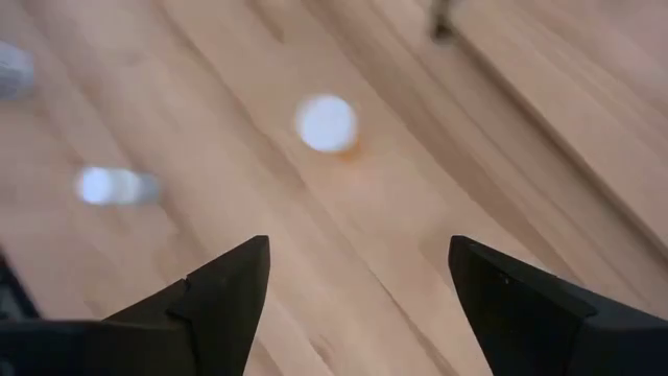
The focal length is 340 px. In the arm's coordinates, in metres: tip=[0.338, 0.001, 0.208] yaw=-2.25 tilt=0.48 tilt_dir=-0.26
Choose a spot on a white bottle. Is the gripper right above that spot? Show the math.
White bottle: pixel (108, 186)
Spot straight below the gripper: (391, 226)
Gap right in the picture ~ -0.248 m
Gap up in the picture ~ 0.036 m
Picture right, in the arm's axes = (cos(yaw), sin(yaw)) = (cos(-2.25), sin(-2.25)) = (-0.628, -0.778)
Picture up, in the arm's axes = (-sin(yaw), cos(yaw)) = (0.778, -0.628)
Move = gap right * picture right + gap up * picture up = -0.248 * (-0.628, -0.778) + 0.036 * (0.778, -0.628) = (0.184, 0.170) m
New position = tip + move = (0.338, 0.001) + (0.184, 0.170) = (0.522, 0.171) m
Distance to move = sqrt(0.184**2 + 0.170**2) = 0.251 m
Lined up (within 0.02 m)? 0.251 >= 0.02, so no
